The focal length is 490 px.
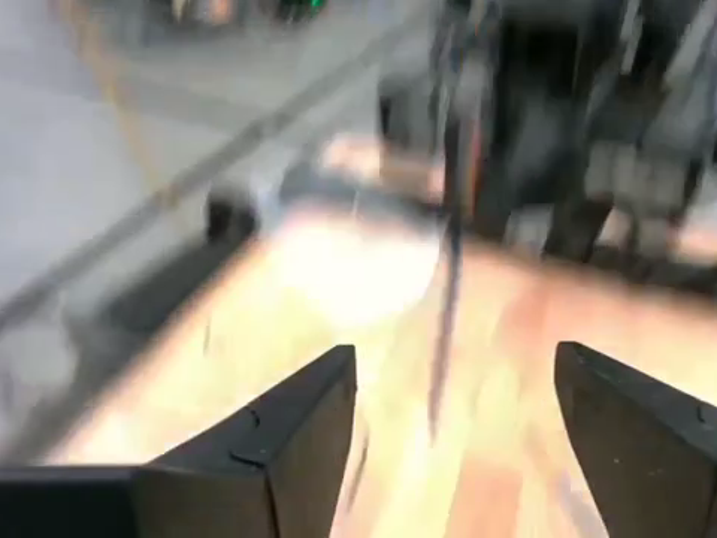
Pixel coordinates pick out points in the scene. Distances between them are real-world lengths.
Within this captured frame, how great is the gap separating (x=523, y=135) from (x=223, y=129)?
99.69 inches

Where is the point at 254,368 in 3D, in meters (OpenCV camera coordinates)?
(-0.091, 0.088, 0.438)

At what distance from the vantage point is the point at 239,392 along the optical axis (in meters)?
0.419

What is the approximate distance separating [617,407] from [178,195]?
86.61 inches

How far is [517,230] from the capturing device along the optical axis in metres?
0.565

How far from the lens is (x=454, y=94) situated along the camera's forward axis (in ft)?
0.835

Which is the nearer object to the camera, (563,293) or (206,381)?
(206,381)

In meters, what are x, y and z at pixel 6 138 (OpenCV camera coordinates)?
(-1.625, -0.606, 2.409)

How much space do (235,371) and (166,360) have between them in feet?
0.204

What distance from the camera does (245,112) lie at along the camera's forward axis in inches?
106.15

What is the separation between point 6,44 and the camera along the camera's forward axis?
10.733ft

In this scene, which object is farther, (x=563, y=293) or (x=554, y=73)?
(x=563, y=293)

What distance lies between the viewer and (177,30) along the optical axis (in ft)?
12.059

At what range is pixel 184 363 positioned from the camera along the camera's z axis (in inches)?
17.33

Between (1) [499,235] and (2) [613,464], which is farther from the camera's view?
(1) [499,235]

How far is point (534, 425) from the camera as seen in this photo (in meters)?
0.393

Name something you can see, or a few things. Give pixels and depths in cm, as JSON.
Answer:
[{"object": "brush", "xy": [451, 284], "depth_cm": 52.2}]

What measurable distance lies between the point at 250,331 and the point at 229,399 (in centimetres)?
7.5
